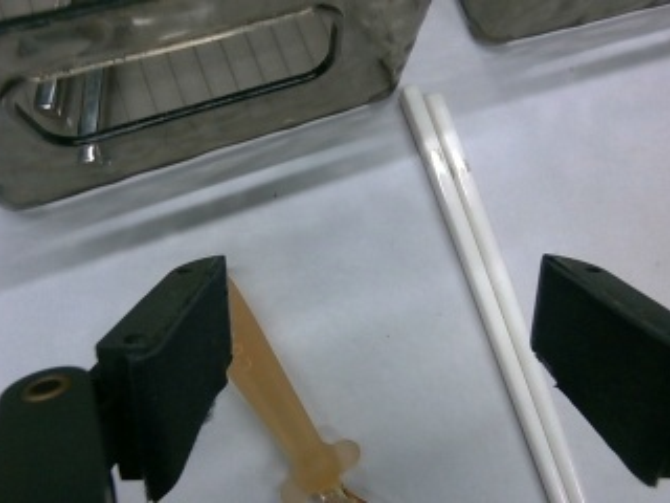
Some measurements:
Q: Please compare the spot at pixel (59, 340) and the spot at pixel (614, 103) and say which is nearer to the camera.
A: The spot at pixel (59, 340)
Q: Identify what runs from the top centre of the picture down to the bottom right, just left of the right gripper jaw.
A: Two thin white sticks, like chopsticks
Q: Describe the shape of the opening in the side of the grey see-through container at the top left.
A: A long slot with rounded ends
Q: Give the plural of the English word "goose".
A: Geese
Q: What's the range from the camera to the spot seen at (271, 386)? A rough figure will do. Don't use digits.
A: Fourteen centimetres
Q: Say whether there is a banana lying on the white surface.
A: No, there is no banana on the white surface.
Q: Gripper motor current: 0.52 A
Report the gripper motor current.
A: The gripper motor current is 0.52 A.
